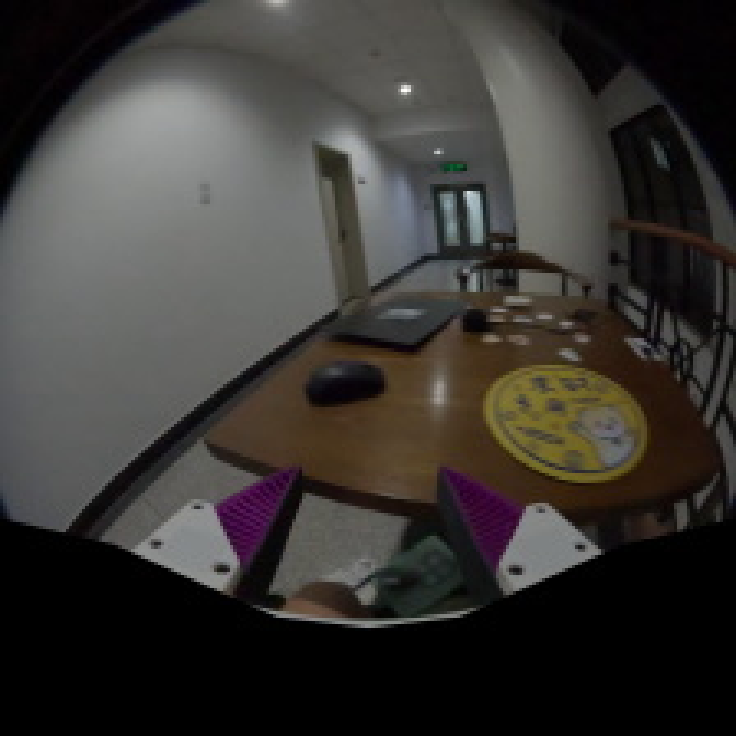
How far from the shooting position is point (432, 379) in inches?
14.50

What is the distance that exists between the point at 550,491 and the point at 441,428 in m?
0.129

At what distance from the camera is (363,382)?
35.2 centimetres

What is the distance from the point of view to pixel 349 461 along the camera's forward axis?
0.258 metres

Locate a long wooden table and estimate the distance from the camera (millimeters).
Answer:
[412, 428], 289 millimeters

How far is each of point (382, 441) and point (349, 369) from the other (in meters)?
0.109

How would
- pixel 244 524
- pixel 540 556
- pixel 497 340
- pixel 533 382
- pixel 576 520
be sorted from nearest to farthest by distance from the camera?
pixel 540 556 < pixel 244 524 < pixel 576 520 < pixel 533 382 < pixel 497 340

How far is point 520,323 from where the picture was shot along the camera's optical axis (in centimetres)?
50.1

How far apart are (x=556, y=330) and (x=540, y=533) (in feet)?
1.609

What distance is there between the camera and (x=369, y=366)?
363mm

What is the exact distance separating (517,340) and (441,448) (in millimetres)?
285

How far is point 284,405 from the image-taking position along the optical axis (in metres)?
0.362

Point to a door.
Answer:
(343, 225)

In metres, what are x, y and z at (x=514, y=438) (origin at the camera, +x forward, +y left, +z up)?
(0.245, -0.140, -0.069)

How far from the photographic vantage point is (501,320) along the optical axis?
1.735 ft

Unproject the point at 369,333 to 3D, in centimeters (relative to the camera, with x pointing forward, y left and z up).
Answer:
(52.8, -0.2, 6.2)

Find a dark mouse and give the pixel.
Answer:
[346,382]

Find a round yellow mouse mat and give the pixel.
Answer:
[566, 418]

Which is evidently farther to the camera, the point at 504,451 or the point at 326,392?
the point at 326,392

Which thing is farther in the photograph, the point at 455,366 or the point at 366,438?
the point at 455,366

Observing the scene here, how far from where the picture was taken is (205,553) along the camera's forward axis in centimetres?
6.7
